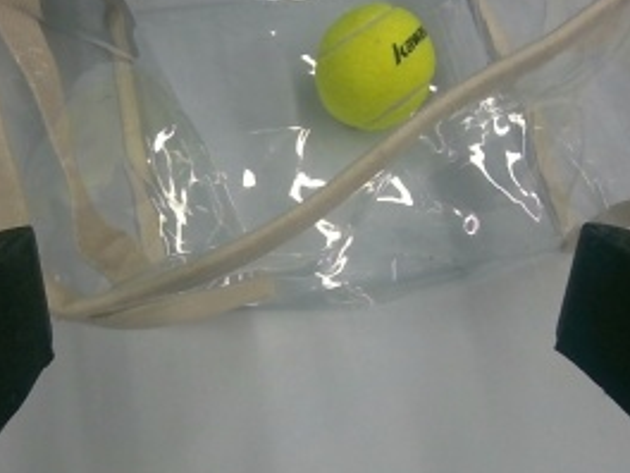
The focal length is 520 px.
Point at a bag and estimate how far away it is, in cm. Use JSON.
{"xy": [208, 201], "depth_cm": 30.4}
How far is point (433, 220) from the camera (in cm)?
30.5
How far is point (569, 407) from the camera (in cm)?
28.0
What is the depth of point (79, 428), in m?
0.27
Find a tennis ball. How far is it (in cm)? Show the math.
Pixel: (373, 53)
Opposite edges: (356, 127), (392, 6)
Span in the image = √((392 - 356)² + (127 - 6)²) = 126 px
Real span ≈ 6.5 cm
Depth = focal length · real span / span in the image = 520 · 6.5 / 126 = 26.8 cm
